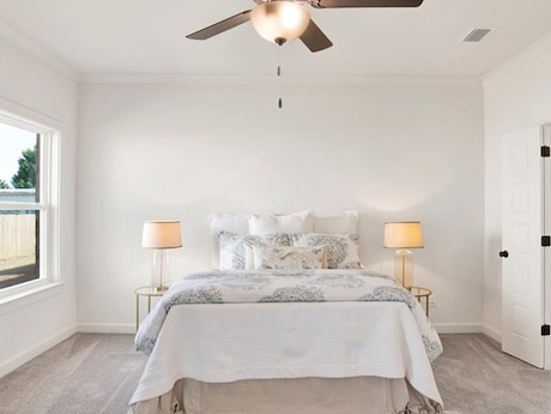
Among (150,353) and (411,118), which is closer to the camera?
(150,353)

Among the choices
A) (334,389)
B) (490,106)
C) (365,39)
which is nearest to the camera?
(334,389)

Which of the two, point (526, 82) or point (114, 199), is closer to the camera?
point (526, 82)

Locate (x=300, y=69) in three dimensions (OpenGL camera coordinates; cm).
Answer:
(25, 137, -438)

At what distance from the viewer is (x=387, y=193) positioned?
466 centimetres

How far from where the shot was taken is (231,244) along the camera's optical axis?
411 cm

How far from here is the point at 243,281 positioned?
291cm

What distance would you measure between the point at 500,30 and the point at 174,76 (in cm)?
309

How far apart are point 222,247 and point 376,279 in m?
1.69

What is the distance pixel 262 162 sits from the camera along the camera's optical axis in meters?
4.70

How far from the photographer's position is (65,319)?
14.5 ft

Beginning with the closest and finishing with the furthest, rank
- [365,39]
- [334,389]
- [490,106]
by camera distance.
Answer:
[334,389] → [365,39] → [490,106]

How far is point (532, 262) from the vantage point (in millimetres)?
3630

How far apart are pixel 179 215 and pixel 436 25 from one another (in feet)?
9.88

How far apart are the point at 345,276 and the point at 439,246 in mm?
2027

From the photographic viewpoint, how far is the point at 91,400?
296 cm

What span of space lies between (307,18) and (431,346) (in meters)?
2.04

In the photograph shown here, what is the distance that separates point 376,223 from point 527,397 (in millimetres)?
2150

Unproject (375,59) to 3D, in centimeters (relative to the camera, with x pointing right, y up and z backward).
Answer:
(94, 138, -410)

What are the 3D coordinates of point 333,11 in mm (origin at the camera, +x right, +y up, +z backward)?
(413, 1381, -3102)

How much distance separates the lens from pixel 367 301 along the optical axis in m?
2.69

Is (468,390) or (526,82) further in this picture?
(526,82)

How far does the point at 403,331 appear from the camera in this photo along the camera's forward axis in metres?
2.63
